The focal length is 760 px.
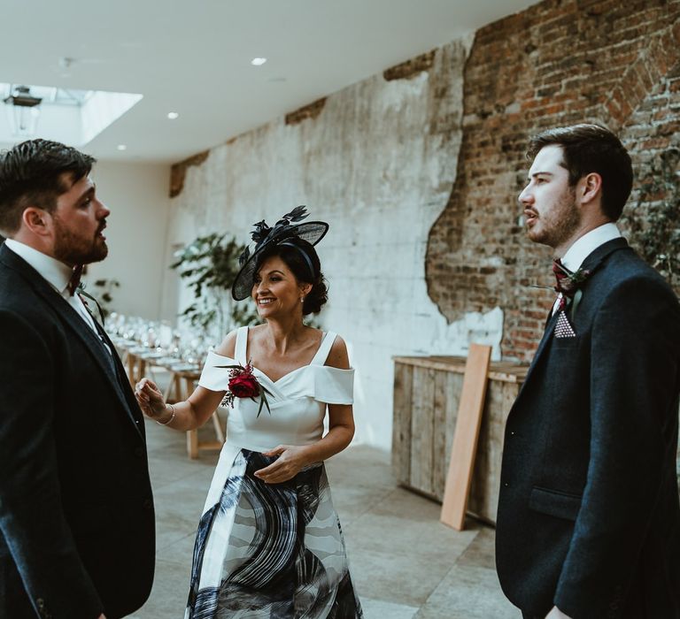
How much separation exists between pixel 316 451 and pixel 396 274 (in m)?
5.09

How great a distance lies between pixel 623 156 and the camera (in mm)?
1791

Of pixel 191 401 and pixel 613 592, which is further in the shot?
pixel 191 401

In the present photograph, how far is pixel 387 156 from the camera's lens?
7625 mm

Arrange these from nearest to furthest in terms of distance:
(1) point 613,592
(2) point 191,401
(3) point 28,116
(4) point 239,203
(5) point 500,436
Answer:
(1) point 613,592
(2) point 191,401
(5) point 500,436
(3) point 28,116
(4) point 239,203

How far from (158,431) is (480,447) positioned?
13.4 ft

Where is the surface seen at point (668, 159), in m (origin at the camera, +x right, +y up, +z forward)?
(2.02, 0.92, 4.67)

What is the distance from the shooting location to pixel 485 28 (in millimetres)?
6336

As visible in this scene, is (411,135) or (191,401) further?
(411,135)

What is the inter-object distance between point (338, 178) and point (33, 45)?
3351 mm

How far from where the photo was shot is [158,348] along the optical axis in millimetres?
8312

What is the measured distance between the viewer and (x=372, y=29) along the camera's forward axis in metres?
6.48

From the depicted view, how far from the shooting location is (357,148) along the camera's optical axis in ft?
26.9

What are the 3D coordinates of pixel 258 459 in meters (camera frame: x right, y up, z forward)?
(-0.26, -0.48, 2.43)

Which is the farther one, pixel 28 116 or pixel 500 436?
pixel 28 116

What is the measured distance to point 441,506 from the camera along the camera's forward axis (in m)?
5.52

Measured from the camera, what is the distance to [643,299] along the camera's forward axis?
1.56 meters

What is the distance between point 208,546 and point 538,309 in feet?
12.9

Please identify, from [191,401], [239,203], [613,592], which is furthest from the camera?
[239,203]

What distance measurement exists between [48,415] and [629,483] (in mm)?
1189

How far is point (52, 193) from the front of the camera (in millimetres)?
1738

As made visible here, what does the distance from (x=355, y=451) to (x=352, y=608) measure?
4944 millimetres

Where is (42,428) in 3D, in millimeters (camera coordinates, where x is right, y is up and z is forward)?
(-606, -242, 1545)
